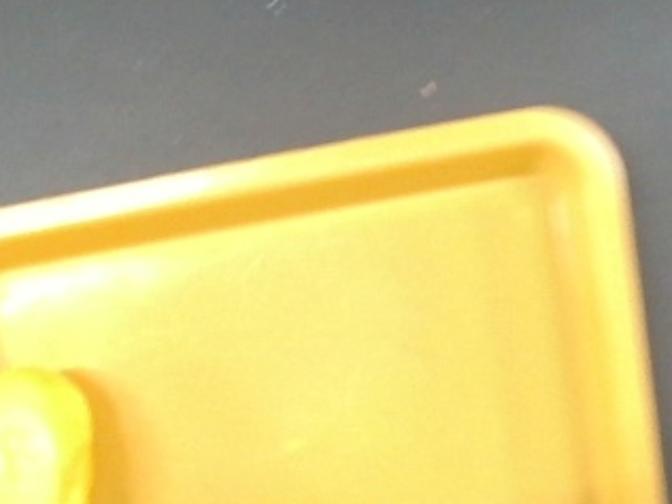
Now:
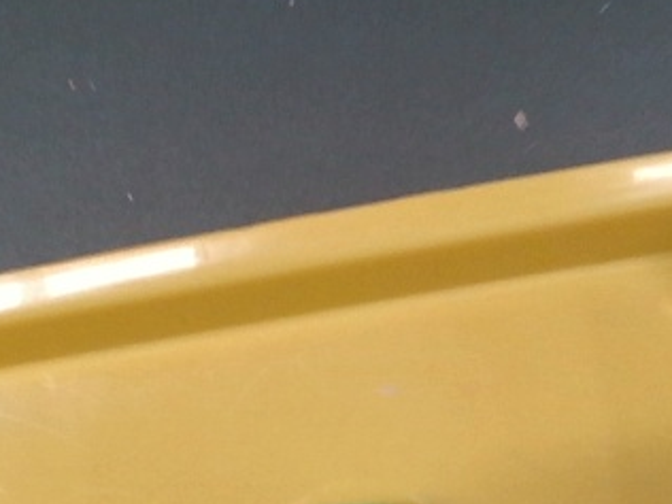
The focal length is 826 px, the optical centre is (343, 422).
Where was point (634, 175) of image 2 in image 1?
[492, 127]
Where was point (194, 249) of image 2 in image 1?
[218, 175]
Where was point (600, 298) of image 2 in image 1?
[476, 206]
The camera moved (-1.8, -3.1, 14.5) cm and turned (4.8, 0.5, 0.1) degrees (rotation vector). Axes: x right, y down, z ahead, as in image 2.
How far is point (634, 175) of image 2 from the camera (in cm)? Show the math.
Same point in image 1: (492, 127)
Lens distortion: small
Corrected for the turn = (492, 127) rotated by (-4.8, -0.5, -0.1) degrees = (480, 203)
Disparity in x = 480 - 634 = -154 px
Pixels from centre = 480 - 343 = 137 px
Depth = (focal length × move right - pixels from centre × move ahead) / disparity = (826 × (-1.8) - 137 × 14.5) / (-154) = (-1486.8 - 1986.5) / (-154) = -3473.3 / (-154) = 22.6 cm
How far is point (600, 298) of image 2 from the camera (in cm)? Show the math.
Same point in image 1: (476, 206)
Lens distortion: small
Corrected for the turn = (476, 206) rotated by (-4.8, -0.5, -0.1) degrees = (466, 279)
Disparity in x = 466 - 600 = -134 px
Pixels from centre = 466 - 343 = 123 px
Depth = (focal length × move right - pixels from centre × move ahead) / disparity = (826 × (-1.8) - 123 × 14.5) / (-134) = (-1486.8 - 1783.5) / (-134) = -3270.3 / (-134) = 24.4 cm
